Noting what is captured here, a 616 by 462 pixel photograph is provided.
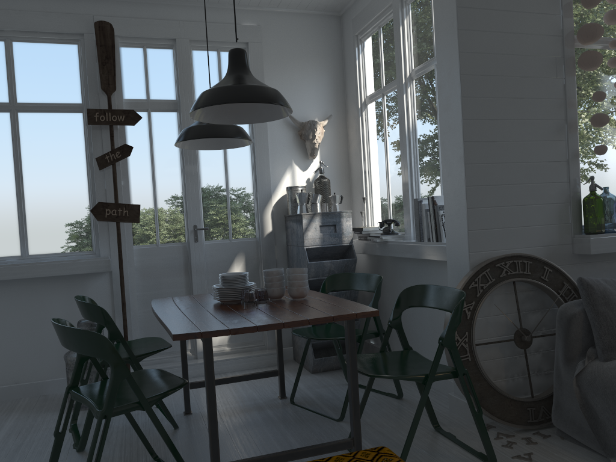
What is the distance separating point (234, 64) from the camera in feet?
10.8

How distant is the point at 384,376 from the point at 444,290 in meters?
0.72

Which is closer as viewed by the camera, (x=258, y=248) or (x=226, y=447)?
(x=226, y=447)

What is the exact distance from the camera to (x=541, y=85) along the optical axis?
374 cm

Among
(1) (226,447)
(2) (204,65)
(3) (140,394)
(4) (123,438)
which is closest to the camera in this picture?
(3) (140,394)

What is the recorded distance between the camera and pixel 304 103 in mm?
5660

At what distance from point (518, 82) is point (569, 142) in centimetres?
58

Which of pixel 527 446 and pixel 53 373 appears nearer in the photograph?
pixel 527 446

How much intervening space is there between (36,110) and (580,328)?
4.80 meters

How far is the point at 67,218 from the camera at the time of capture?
5007 millimetres

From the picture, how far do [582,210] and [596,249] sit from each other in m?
0.38

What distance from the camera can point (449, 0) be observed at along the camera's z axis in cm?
360

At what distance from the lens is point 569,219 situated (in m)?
3.83

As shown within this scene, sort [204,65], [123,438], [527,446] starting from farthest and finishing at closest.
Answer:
[204,65] > [123,438] > [527,446]

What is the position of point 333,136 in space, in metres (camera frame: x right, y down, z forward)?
(0.28, -1.13, 5.77)

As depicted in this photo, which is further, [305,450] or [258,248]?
[258,248]

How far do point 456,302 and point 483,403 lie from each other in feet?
2.58

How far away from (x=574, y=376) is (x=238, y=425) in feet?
7.38

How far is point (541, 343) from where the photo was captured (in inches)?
148

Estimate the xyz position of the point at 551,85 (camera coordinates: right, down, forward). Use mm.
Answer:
(1719, -1099, 3768)

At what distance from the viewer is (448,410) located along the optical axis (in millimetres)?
3888

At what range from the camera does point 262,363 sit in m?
5.38

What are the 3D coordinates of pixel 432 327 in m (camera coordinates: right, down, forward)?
(1.03, 0.72, 4.42)
